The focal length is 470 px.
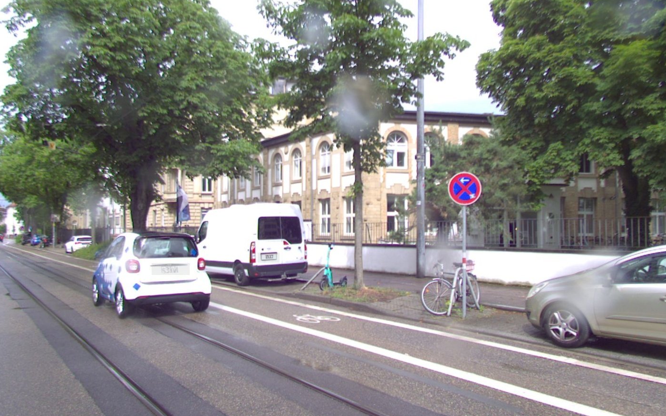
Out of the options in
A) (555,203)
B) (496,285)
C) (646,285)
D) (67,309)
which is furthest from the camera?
(555,203)

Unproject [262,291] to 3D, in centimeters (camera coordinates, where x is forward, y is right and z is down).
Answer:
(1329, -198, 231)

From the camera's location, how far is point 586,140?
61.8 ft

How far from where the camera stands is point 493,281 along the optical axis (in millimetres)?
13015

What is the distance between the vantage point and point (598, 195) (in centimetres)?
2859

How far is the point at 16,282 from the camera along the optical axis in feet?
48.1

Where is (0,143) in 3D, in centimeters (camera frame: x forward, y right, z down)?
(6007, -4259, -798)

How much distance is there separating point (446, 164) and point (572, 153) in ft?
16.4

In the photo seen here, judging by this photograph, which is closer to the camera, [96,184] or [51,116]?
[51,116]

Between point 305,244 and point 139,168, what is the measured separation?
47.4 feet

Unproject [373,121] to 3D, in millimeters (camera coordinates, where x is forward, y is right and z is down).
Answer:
(10874, 916, -1913)

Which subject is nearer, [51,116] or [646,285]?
[646,285]

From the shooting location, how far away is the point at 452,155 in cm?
2139

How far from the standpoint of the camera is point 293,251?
14509mm

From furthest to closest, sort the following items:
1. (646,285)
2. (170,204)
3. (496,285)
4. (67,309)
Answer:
1. (170,204)
2. (496,285)
3. (67,309)
4. (646,285)

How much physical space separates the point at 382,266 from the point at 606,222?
19.0 metres

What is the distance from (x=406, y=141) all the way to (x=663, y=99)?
1227cm

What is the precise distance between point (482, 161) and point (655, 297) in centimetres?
1500

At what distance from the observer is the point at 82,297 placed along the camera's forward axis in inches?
439

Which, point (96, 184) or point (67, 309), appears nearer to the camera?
point (67, 309)

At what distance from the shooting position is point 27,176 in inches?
1828

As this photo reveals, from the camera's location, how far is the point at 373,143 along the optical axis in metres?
12.2

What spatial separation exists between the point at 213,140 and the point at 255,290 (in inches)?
414
